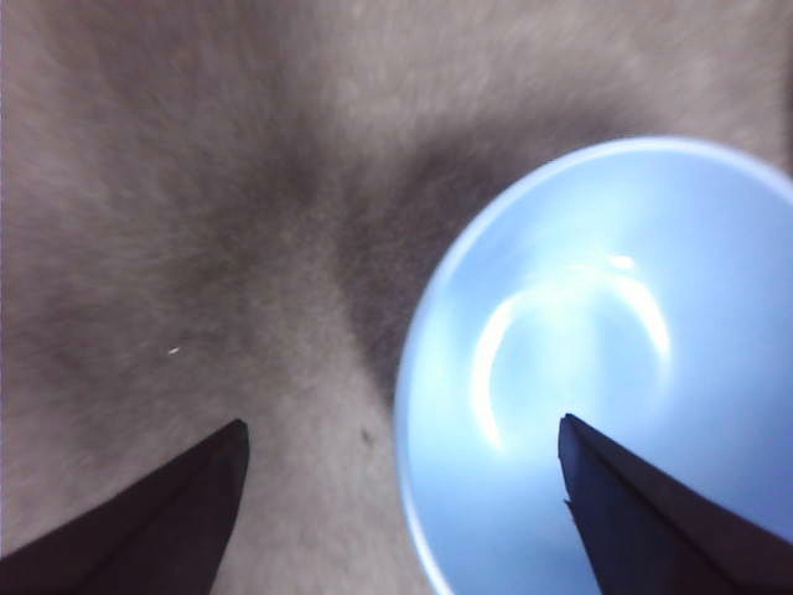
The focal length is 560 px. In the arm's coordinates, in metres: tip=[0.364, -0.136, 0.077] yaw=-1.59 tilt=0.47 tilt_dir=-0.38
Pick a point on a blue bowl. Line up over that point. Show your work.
Blue bowl: pixel (615, 294)
Where the gripper would land: (395, 421)
Gap right in the picture ≈ 0.078 m
Gap up in the picture ≈ 0.036 m
Picture right, in the arm's axes = (cos(yaw), sin(yaw)) = (cos(-1.59), sin(-1.59)) = (-0.019, -1.000)
Picture up, in the arm's axes = (-sin(yaw), cos(yaw)) = (1.000, -0.019)
Move = gap right · picture right + gap up · picture up = 0.078 · (-0.019, -1.000) + 0.036 · (1.000, -0.019) = (0.035, -0.079) m
New position = tip + move = (0.364, -0.136) + (0.035, -0.079) = (0.399, -0.215) m
Distance to move = √(0.035² + (-0.079)²) = 0.086 m
Lined up to begin with (within 0.02 m)? 0.086 ≥ 0.02, so no
